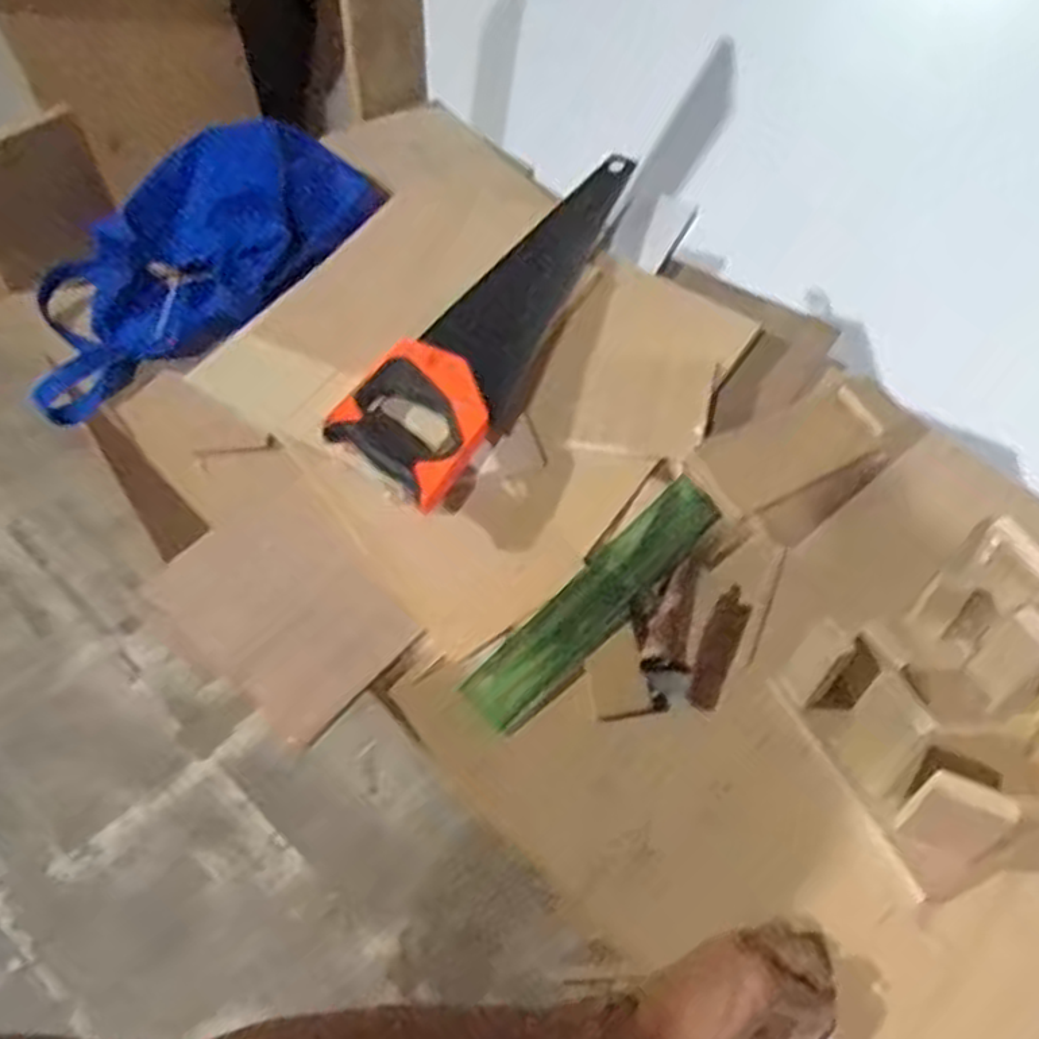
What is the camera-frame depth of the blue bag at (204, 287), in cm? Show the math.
Edge pixels: (33, 406), (339, 155)
Actual span across the line of sight ≈ 35.7 cm
Apparent span = √((339 - 33)² + (406 - 155)²) = 396 px
Focal length ≈ 930 px
Distance = focal length × actual span / apparent span = 930 × 35.7 / 396 = 83.8 cm
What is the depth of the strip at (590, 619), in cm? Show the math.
Edge pixels: (481, 716), (708, 496)
Actual span across the line of sight ≈ 24.5 cm
Apparent span = √((708 - 481)² + (716 - 496)²) = 316 px
Distance = focal length × actual span / apparent span = 930 × 24.5 / 316 = 72.1 cm
